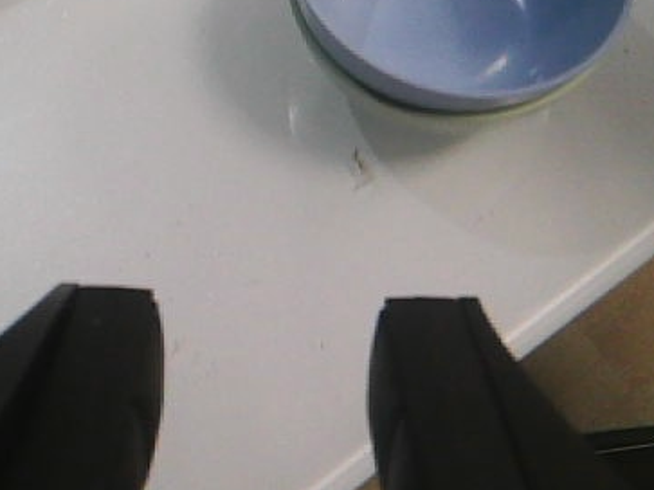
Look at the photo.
- What's the length of the vector from the surface at (512, 400) to the surface at (249, 148)? Roughly is fine.
- roughly 12 in
- What's the length of the vector from the surface at (81, 393) to the surface at (552, 453)? Roughly is fine.
- roughly 2 in
- What's the length of the vector from the surface at (489, 485) to the surface at (330, 289)? Roughly is fine.
- roughly 11 in
- What's the z-distance of the surface at (249, 148) from the camera? Roughly is fine.
- 15 in from the camera.
- Depth to the surface at (330, 289), please. Roughly is fine.
- Approximately 14 in.
- Report the depth value at the surface at (512, 400). Roughly is fine.
- Roughly 4 in.
- Distance of the surface at (552, 453) from the lens? Roughly is fine.
- That's 3 in.
- Work out which of the surface at (81, 393) and the surface at (168, 402) is closer to the camera.
- the surface at (81, 393)
